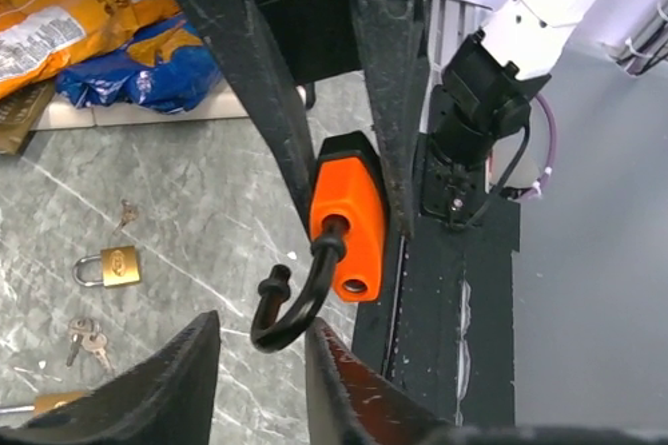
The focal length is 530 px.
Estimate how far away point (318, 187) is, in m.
0.166
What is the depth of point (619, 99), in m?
0.701
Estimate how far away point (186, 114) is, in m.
0.564
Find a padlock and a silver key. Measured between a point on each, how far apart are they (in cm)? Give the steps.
Padlock: at (119, 262), depth ≈ 47.5 cm
Silver key: at (80, 326), depth ≈ 45.1 cm
Difference in the image plane ≈ 6.2 cm
Depth difference = 47.5 - 45.1 = 2.4 cm
Distance = sqrt(difference in the image plane^2 + depth difference^2) = sqrt(6.2^2 + 2.4^2) = 6.6 cm
